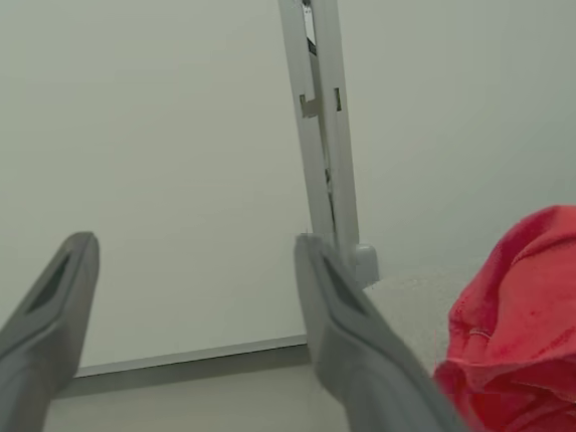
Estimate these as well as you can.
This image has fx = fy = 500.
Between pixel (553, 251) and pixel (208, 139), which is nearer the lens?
Should be pixel (553, 251).
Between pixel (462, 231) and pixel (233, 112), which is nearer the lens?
Should be pixel (233, 112).
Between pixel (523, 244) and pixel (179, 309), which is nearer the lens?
Should be pixel (523, 244).
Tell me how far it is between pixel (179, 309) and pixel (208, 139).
Somewhere around 32 cm.
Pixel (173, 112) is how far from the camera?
It's roughly 75 cm from the lens.
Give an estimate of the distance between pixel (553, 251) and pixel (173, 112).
I get 57 cm.
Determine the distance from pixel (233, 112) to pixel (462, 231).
I get 43 cm.
